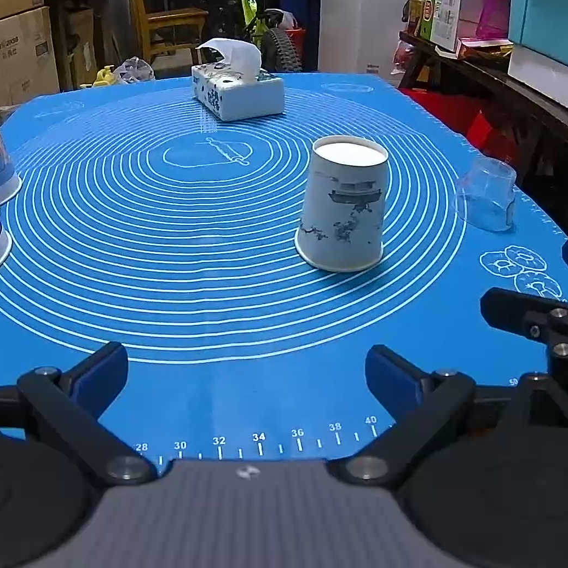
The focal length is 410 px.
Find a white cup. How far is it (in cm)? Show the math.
Position in the image: (337, 236)
Endpoints: (336, 271), (348, 136)
Span in the image = sqrt((348 - 336)**2 + (271 - 136)**2) = 136 px
Actual span ~ 9.7 cm
Distance from the camera = focal length * actual span / span in the image = 410 * 9.7 / 136 = 29.2 cm
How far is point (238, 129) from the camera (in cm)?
50.4
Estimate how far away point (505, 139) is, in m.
0.831
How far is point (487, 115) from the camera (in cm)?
90.0
